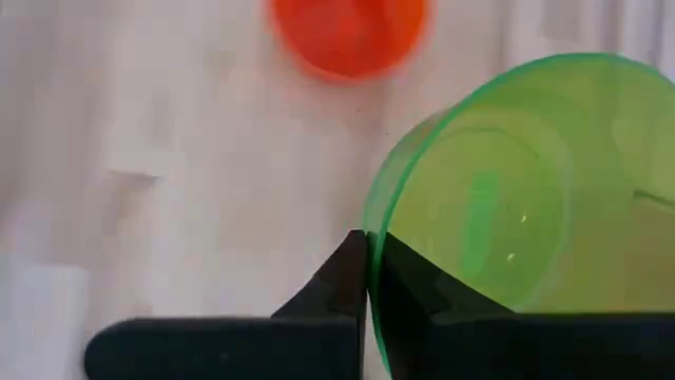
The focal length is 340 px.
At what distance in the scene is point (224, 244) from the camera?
0.263 m

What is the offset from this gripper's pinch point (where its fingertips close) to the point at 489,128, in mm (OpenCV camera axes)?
(51, -43, 28)

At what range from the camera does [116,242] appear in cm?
25.0

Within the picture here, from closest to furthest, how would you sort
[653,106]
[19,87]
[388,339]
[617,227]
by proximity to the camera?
1. [388,339]
2. [653,106]
3. [617,227]
4. [19,87]

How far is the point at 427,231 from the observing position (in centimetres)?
14.3

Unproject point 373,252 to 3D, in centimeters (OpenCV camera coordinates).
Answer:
(1.0, 1.7, 8.9)

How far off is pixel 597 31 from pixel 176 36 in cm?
37.9

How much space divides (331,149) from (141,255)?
0.545ft

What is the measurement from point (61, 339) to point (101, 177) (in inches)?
4.72

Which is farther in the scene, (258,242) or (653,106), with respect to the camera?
(258,242)

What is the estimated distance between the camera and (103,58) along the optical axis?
25.0 cm

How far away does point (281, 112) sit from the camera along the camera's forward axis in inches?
10.68

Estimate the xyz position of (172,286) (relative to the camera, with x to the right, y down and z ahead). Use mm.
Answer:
(-125, 74, 257)

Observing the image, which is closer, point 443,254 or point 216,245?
point 443,254

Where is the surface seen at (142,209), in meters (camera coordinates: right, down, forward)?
(-0.146, 0.015, 0.254)

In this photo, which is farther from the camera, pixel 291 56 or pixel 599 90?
pixel 291 56

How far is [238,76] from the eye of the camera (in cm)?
26.6

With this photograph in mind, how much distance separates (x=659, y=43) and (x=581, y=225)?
327 mm

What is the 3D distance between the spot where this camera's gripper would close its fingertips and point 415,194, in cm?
4.1

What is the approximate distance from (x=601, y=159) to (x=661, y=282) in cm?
5.0

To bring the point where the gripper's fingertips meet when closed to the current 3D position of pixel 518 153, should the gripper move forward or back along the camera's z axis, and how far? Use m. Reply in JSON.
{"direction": "forward", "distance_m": 0.031}

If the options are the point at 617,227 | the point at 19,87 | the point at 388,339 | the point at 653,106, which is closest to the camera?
the point at 388,339

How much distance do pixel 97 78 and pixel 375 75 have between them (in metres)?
0.212

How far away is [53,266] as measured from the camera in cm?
24.3

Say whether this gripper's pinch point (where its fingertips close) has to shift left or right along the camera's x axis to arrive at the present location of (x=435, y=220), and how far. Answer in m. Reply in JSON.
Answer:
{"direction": "right", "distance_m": 0.031}

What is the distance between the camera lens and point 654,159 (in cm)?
12.5

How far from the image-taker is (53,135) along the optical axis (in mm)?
244
